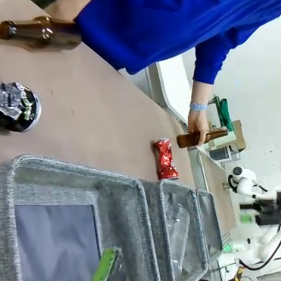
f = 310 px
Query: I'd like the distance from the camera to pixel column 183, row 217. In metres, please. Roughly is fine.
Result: 0.77 metres
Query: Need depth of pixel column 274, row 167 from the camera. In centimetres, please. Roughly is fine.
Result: 342 centimetres
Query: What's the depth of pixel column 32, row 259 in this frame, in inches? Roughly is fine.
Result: 13 inches
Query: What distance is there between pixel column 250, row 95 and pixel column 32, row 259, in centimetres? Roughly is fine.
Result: 378 centimetres
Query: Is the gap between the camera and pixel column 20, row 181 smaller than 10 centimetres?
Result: No
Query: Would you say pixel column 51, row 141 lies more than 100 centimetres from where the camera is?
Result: No
